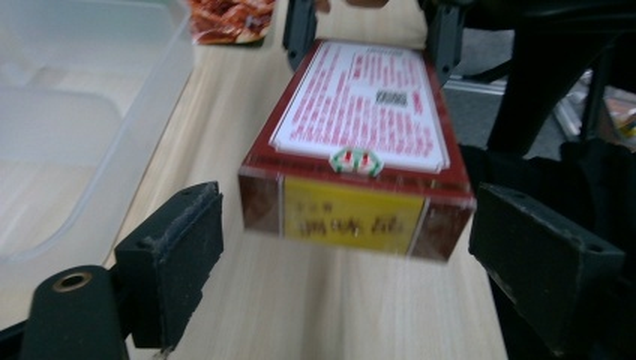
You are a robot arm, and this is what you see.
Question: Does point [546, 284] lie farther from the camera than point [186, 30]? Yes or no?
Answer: no

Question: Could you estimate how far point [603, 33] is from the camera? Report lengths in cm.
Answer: about 33.3 cm

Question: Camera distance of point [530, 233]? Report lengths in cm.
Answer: about 7.4 cm

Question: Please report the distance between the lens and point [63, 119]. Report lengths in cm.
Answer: about 18.4 cm

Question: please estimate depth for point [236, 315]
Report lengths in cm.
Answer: about 17.0 cm

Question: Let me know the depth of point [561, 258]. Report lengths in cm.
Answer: about 6.6 cm

